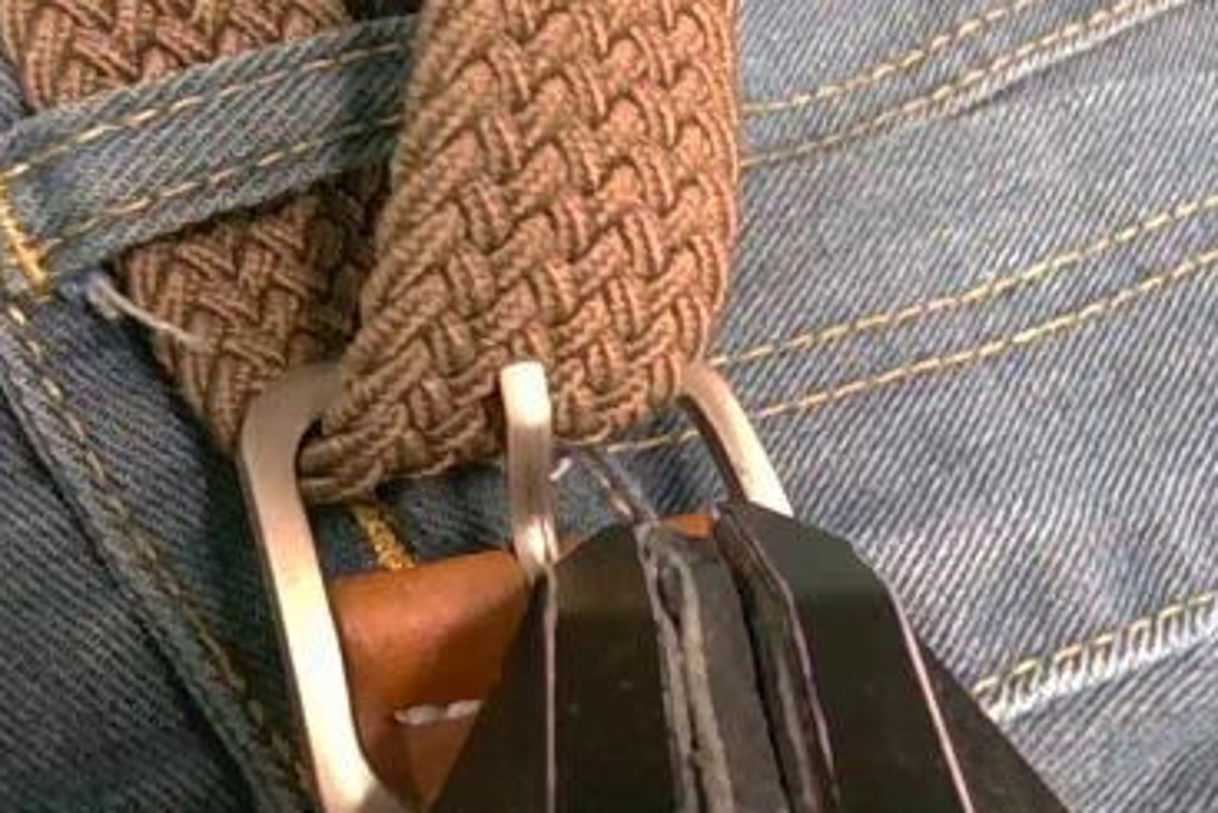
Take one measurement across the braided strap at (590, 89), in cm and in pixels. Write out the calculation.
True size ~ 2.5 cm
Edge pixels: (418, 53), (733, 119)
Apparent size = sqrt((733 - 418)**2 + (119 - 53)**2) = 322 px
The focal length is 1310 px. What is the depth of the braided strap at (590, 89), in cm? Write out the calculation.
Depth = focal length * true size / apparent size = 1310 * 2.5 / 322 = 10.2 cm
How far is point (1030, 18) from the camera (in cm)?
15.1
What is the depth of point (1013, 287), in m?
0.132
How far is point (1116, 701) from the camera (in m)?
0.115
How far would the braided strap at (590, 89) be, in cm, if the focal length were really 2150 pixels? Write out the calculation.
Depth = focal length * true size / apparent size = 2150 * 2.5 / 322 = 16.7 cm
